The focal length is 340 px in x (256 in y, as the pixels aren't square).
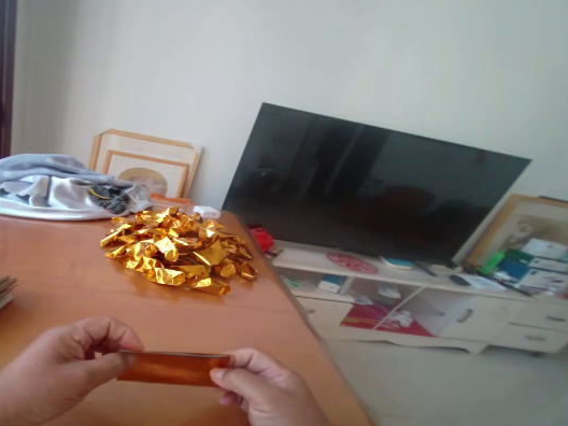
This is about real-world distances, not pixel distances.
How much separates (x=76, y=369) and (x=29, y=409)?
0.135ft

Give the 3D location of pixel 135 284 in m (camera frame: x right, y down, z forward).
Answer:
(-0.277, 0.180, 0.591)

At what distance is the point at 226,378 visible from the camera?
288mm

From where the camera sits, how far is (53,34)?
1298 millimetres

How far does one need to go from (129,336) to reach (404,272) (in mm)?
1809

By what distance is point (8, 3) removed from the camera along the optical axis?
3.183 feet

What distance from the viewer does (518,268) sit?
233.2 centimetres

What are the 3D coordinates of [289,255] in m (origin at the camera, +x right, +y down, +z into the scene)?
(0.012, 0.266, 1.641)

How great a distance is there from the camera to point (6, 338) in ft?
1.063

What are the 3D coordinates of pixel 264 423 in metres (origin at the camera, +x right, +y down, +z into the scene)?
(-0.015, 0.222, 0.262)

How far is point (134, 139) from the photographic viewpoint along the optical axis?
1494 millimetres

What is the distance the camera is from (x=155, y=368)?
0.977ft

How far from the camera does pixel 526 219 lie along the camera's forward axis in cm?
235.5

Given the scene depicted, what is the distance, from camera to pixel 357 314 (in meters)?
1.982
